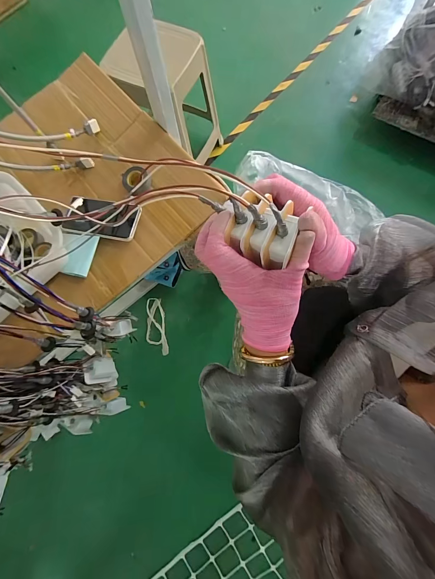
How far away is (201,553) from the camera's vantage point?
0.892 metres

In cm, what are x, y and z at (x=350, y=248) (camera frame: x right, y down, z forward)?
(15.2, -4.7, 30.7)

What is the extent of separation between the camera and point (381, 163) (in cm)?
126.5

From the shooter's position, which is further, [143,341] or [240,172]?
[143,341]

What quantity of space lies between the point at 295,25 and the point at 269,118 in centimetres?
73.2

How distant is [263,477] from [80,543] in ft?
3.304

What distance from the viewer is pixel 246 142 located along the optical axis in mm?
1299

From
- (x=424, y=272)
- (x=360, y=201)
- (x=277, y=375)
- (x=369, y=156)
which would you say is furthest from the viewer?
(x=369, y=156)

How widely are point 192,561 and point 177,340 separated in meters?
0.719

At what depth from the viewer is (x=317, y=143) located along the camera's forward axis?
130.4 centimetres

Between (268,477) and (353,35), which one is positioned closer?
(268,477)

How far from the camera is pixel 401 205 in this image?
125.1cm

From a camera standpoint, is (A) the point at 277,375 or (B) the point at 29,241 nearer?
(A) the point at 277,375

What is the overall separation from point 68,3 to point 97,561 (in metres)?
2.725

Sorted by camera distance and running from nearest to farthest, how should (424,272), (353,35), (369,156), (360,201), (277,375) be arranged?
(277,375), (424,272), (360,201), (369,156), (353,35)

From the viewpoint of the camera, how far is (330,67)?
1.376m

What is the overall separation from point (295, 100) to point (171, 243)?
127.4 centimetres

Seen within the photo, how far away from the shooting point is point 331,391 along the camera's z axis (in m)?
0.226

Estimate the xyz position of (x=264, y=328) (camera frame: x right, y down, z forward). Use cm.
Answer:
(4.8, 4.1, 27.9)

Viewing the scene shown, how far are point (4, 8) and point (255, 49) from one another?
4.403ft

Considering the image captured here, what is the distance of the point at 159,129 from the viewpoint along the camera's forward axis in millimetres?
564

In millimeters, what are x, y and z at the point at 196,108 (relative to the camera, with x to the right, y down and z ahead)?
(-93, -802, 1194)

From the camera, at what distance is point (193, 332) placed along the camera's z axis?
106.9 centimetres
